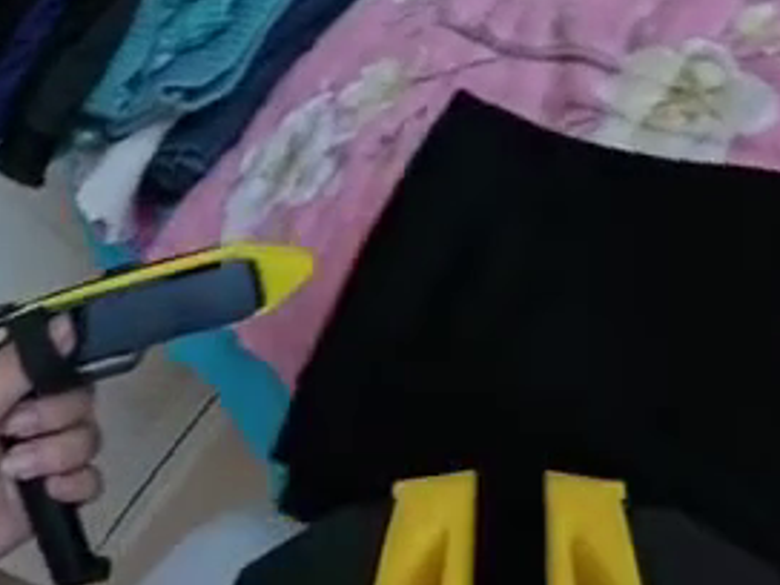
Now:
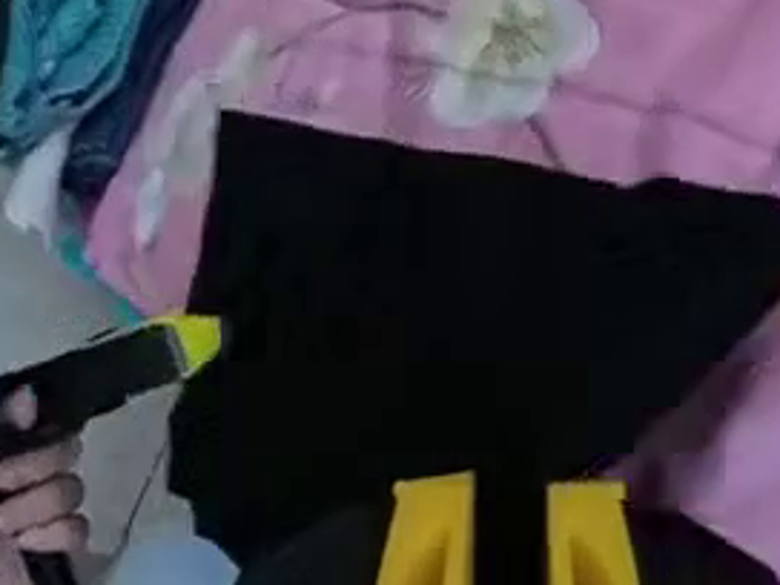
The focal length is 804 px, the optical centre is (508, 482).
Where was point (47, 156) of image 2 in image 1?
[136, 148]
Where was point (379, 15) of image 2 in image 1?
[542, 64]
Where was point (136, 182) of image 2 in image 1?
[228, 188]
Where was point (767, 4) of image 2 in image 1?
out of view
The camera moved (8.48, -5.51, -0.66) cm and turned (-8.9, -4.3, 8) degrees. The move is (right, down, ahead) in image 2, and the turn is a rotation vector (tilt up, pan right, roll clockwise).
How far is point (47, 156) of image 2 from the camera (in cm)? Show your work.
Match in image 1: (136, 148)
Lens distortion: too large to triangulate
Depth ≈ 59.1 cm
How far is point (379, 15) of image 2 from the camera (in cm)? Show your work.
Match in image 1: (542, 64)
Lens distortion: too large to triangulate
Depth ≈ 40.2 cm
